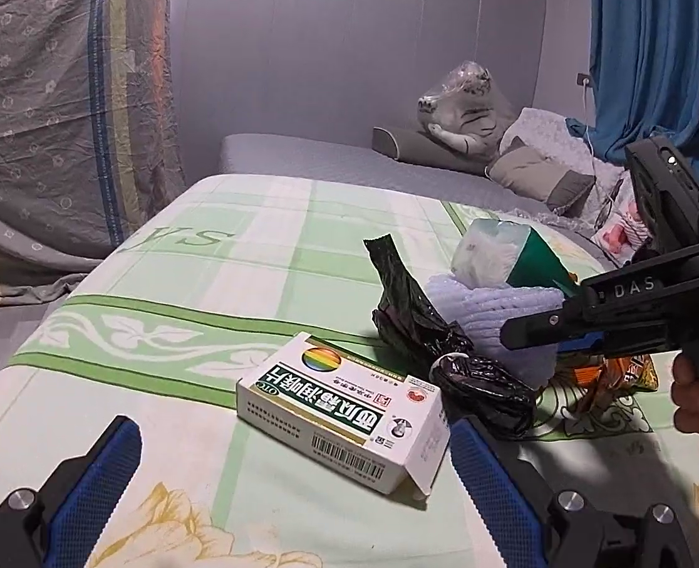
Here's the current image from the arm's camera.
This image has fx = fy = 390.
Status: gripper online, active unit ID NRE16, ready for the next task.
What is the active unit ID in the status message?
The active unit ID is NRE16.
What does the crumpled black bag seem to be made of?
Thin plastic
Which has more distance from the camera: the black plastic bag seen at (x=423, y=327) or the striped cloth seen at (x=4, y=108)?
Looks like the striped cloth.
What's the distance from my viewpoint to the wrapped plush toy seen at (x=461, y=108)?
Roughly 1.831 metres from the viewpoint.
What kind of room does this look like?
A bedroom
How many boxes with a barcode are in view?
One
